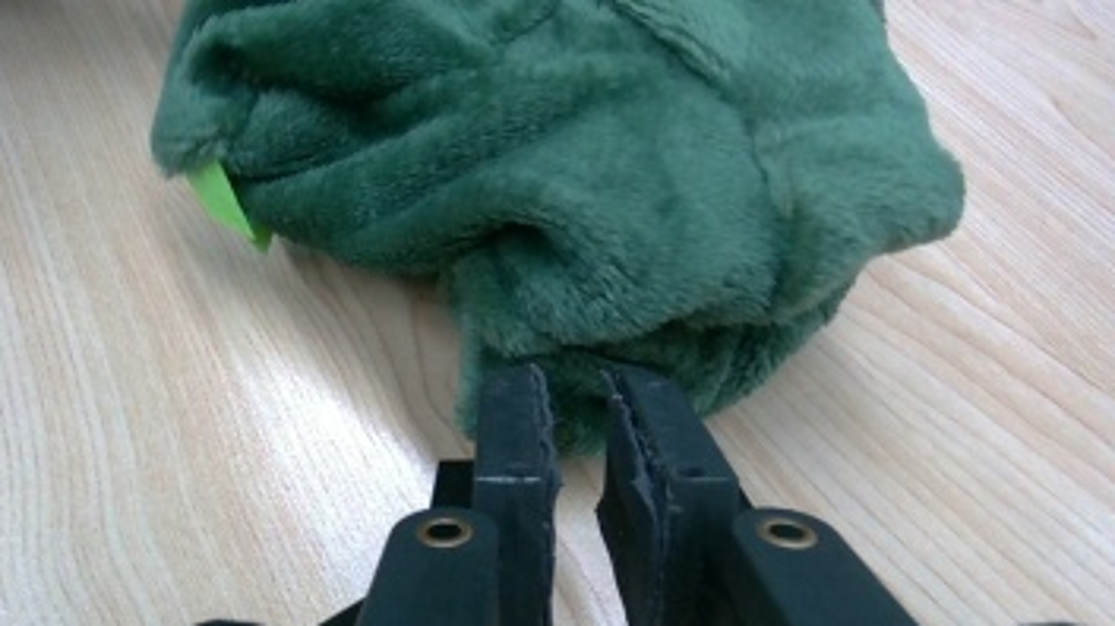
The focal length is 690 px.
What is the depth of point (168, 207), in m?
0.17
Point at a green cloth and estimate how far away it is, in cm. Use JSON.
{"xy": [642, 165], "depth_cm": 11.0}
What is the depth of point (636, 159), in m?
0.11
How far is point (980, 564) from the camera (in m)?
0.14
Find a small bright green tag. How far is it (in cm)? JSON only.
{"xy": [210, 181], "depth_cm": 13.2}
